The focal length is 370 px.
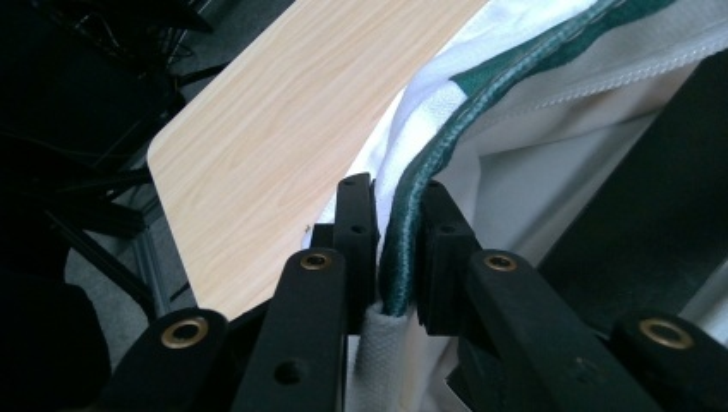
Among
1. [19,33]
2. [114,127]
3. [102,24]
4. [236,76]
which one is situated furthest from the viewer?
[102,24]

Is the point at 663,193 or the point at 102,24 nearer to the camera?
the point at 663,193

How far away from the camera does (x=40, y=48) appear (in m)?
1.048

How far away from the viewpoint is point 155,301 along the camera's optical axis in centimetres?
114.4

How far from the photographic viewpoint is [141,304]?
1139mm

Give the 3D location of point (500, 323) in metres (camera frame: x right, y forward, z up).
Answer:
(0.023, 0.062, -0.020)

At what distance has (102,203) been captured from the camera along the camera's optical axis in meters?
1.189

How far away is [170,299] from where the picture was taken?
1.135 meters

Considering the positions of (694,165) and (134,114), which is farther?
(134,114)

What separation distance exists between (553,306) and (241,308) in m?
0.260

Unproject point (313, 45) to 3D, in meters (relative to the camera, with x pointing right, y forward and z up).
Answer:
(-0.046, 0.341, 0.147)

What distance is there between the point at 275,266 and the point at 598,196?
0.213 metres

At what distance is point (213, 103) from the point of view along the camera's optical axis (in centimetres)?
37.2

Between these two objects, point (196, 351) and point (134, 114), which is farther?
point (134, 114)

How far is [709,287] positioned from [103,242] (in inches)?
62.18

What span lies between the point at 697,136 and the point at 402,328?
15.3 cm

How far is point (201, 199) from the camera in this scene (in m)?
0.336

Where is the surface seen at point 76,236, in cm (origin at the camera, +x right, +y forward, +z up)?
(-83.1, 106.9, -8.7)

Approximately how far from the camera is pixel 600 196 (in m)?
0.156

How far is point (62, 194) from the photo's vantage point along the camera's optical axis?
107.0cm

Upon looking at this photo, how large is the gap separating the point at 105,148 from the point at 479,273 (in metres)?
1.500

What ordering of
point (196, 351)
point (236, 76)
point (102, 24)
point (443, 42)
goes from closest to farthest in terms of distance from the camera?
point (196, 351) < point (443, 42) < point (236, 76) < point (102, 24)

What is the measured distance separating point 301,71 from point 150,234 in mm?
1163
